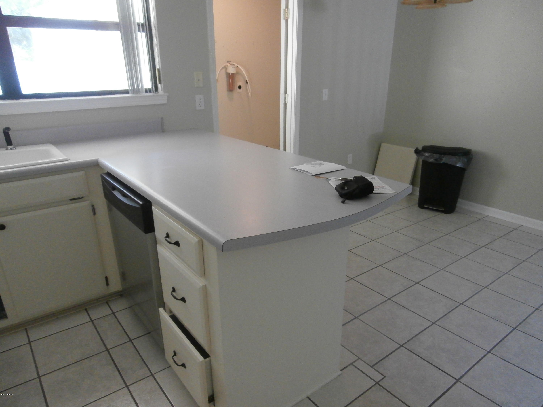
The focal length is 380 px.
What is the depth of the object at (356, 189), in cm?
140.0
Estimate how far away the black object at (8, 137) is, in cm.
218.5
